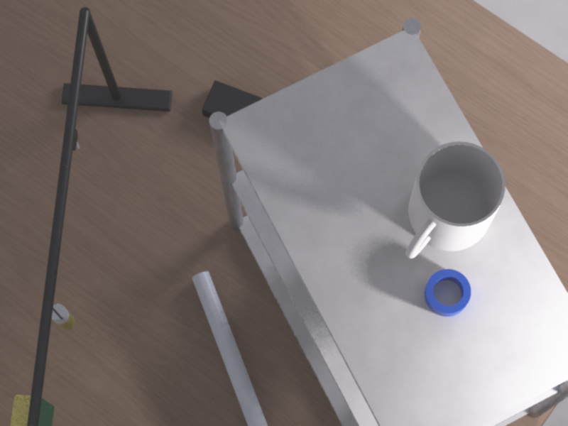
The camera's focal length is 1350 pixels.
The spot at (250, 233) to the battery at pixel (65, 316), how far? -> Approximately 1.1ft.
How far away does the battery at pixel (65, 316) sit from the point where this was shot? -> Approximately 5.5ft.
How far from the camera would you say the mug at pixel (454, 197) is? -> Approximately 4.8ft.
Determine whether the spot at (434, 389) is positioned farther from the camera than the spot at (229, 233). -> No.
Is the spot at (173, 50) at a shallower depth than the spot at (463, 184)? -> No.
How far is the spot at (250, 233) from where the picture was taken? -> Approximately 6.3ft.
depth from camera for the spot at (67, 87) -> Approximately 6.5ft.
